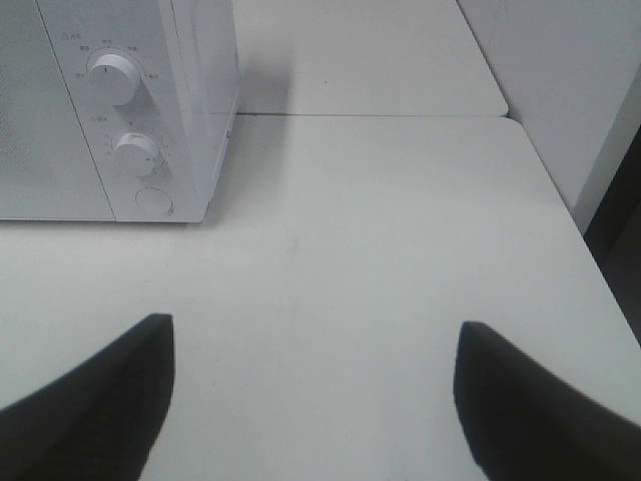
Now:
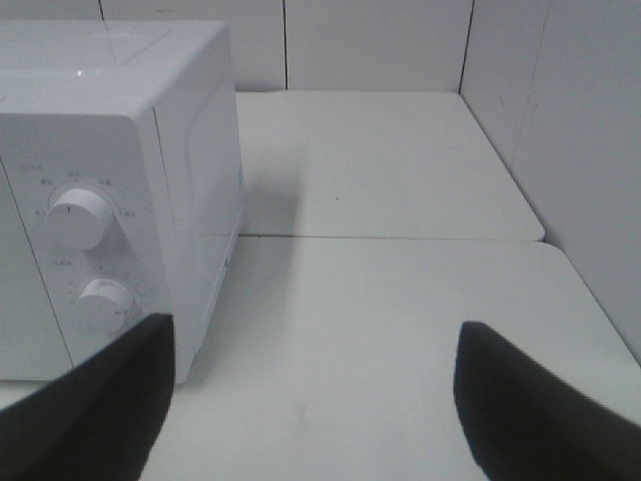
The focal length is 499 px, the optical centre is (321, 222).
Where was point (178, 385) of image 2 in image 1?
[197, 224]
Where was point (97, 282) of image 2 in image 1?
[129, 135]
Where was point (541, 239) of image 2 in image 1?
[504, 115]
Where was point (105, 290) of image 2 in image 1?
[136, 140]
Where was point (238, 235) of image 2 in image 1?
[237, 113]
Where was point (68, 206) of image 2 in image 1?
[105, 67]
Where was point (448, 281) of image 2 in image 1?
[419, 149]
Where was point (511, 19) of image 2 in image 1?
out of view
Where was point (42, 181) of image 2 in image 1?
[81, 47]
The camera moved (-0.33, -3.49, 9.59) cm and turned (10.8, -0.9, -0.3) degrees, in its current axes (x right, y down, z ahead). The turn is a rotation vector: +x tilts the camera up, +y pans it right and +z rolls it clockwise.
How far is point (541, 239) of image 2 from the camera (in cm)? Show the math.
In image 1: (504, 115)
Lens distortion: small
With the camera's turn undone = (504, 115) rotated by (-10.8, 0.9, 0.3) degrees = (509, 211)
Disparity in x = 509 - 541 = -32 px
Pixels from centre = 509 - 321 = 188 px
Depth = (focal length * move right - pixels from centre * move ahead) / disparity = (499 * (-0.33) - 188 * 9.59) / (-32) = (-164.67 - 1802.92) / (-32) = -1967.59 / (-32) = 61.5 cm
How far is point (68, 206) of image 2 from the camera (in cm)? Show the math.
In image 1: (105, 67)
Lens distortion: small
With the camera's turn undone = (105, 67) rotated by (-10.8, 0.9, 0.3) degrees = (123, 165)
Disparity in x = 123 - 68 = 55 px
Pixels from centre = 123 - 321 = -198 px
Depth = (focal length * move right - pixels from centre * move ahead) / disparity = (499 * (-0.33) - (-198) * 9.59) / 55 = (-164.67 - (-1898.82)) / 55 = 1734.15 / 55 = 31.5 cm
